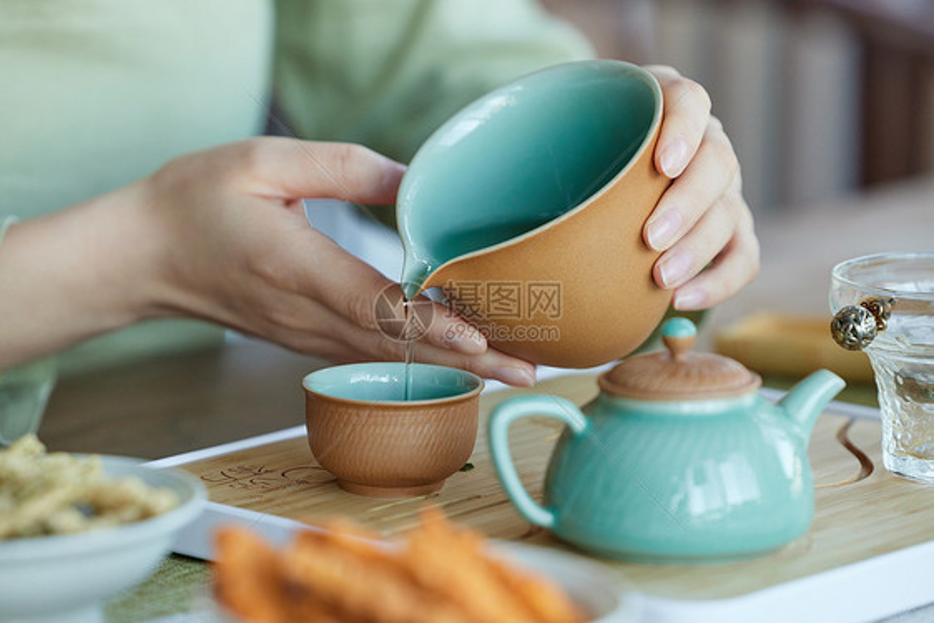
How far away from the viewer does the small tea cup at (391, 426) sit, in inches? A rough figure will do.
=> 30 inches
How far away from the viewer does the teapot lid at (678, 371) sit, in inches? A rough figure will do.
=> 27 inches
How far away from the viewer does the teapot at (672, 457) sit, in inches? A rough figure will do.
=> 27 inches
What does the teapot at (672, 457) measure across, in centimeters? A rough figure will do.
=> 12 centimeters
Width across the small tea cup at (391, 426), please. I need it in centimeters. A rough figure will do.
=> 7 centimeters
